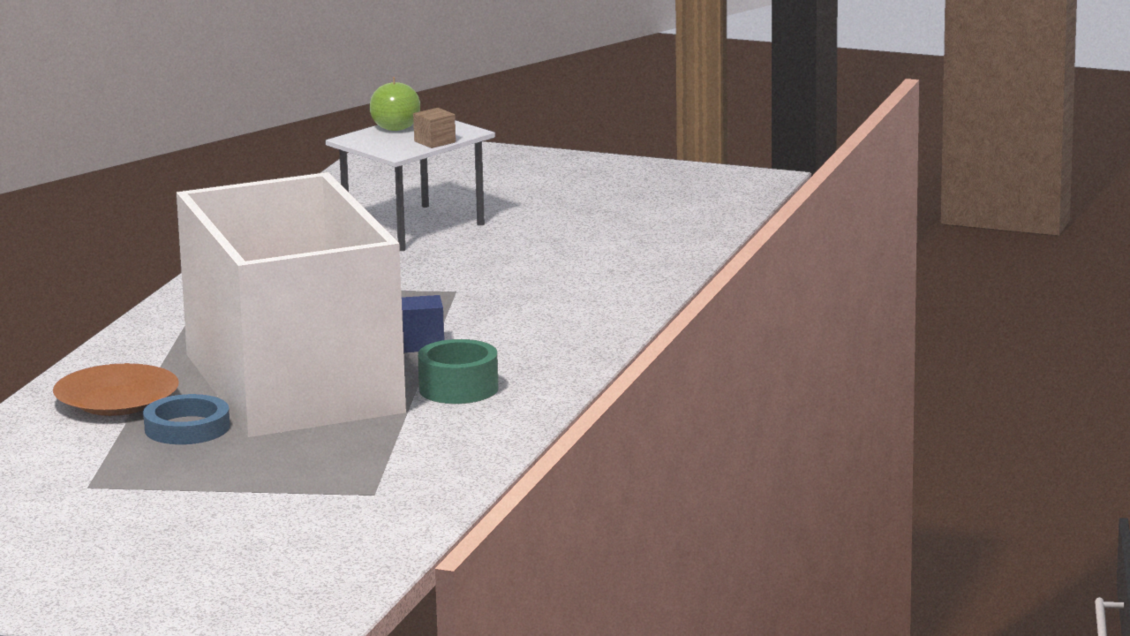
Q1. Not the pixel distance, the real one: how far is the block at [434, 127] from the plate at [116, 388], in metres?
A1. About 0.69 m.

Q2. How far are the spot at pixel [1060, 545] and the spot at pixel [734, 481] from each other, in metres?
A2. About 1.70 m.

Q3. I'd like the distance from the camera to the block at [434, 127]. Use metres.
A3. About 4.73 m.

Q4. Please tell me whether the spot at pixel [1060, 545] or the plate at [116, 388] is farther from the camera.
A4. The spot at pixel [1060, 545].

